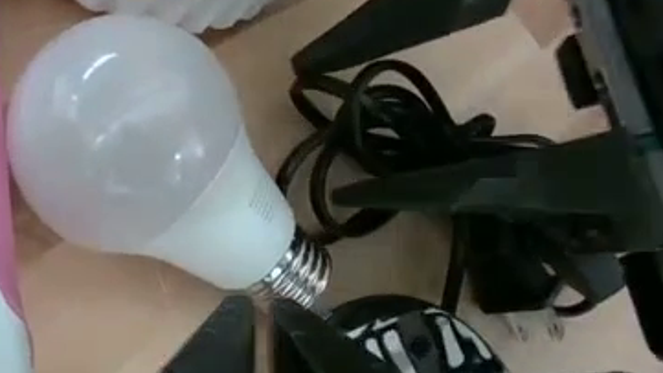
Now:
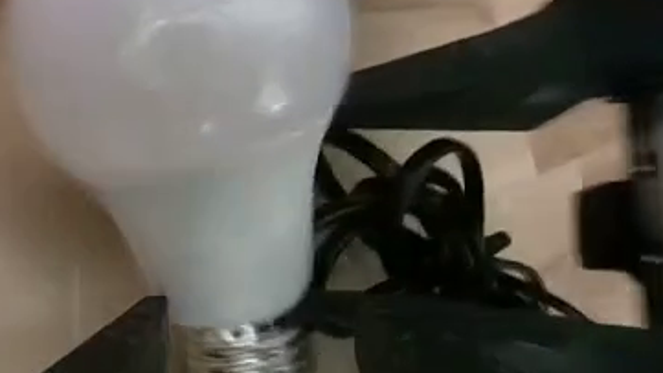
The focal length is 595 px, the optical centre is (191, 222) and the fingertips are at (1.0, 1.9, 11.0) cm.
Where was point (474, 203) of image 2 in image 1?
[434, 102]
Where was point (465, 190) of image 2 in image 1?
[421, 94]
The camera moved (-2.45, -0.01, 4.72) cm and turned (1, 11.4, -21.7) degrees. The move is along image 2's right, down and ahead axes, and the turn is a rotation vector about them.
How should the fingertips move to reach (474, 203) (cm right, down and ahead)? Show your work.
In image 1: (434, 102)
Lens distortion: small
With the camera's turn undone = (434, 102) rotated by (-1, -11.4, 21.7) degrees = (330, 190)
Shift in x = 330 − 474 = -144 px
Pixels from centre = 330 − 191 = 139 px
Depth = (focal length × move right − pixels from centre × move ahead) ÷ shift = (595 × (-2.45) − 139 × 4.72) ÷ (-144) = (-1457.75 − 656.08) ÷ (-144) = -2113.83 ÷ (-144) = 14.7 cm
Right of the camera = (x − centre x) × depth ÷ focal length = (474 − 191) × 14.7 ÷ 595 = 7.0 cm
Down from the camera = (y − centre y) × depth ÷ focal length = (203 − 222) × 14.7 ÷ 595 = -0.5 cm
Offset = (right, down, depth) − fingertips = (7.0, -0.5, 14.7) − (1.0, 1.9, 11.0) = (6.0, -2.4, 3.7) cm
Would the fingertips close on that exact spot? no
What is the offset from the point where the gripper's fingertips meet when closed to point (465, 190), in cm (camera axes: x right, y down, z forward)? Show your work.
In image 1: (421, 94)
Lens distortion: small
With the camera's turn undone = (421, 94) rotated by (-1, -11.4, 21.7) degrees = (322, 179)
Shift in x = 322 − 465 = -143 px
Pixels from centre = 322 − 191 = 131 px
Depth = (focal length × move right − pixels from centre × move ahead) ÷ shift = (595 × (-2.45) − 131 × 4.72) ÷ (-143) = (-1457.75 − 618.32) ÷ (-143) = -2076.07 ÷ (-143) = 14.5 cm
Right of the camera = (x − centre x) × depth ÷ focal length = (465 − 191) × 14.5 ÷ 595 = 6.7 cm
Down from the camera = (y − centre y) × depth ÷ focal length = (190 − 222) × 14.5 ÷ 595 = -0.8 cm
Offset = (right, down, depth) − fingertips = (6.7, -0.8, 14.5) − (1.0, 1.9, 11.0) = (5.7, -2.7, 3.5) cm
Would the fingertips close on that exact spot? no
